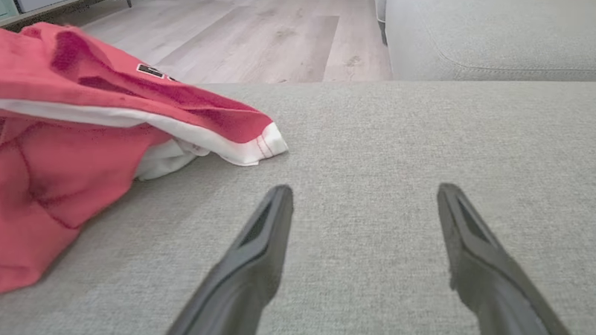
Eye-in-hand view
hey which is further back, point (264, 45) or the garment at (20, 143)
Point (264, 45)
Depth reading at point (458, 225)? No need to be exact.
Approx. 81 mm
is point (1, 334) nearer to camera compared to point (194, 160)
Yes
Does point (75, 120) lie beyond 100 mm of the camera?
Yes
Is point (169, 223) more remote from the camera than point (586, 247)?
Yes
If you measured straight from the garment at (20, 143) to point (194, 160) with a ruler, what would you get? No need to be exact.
Approx. 95 mm
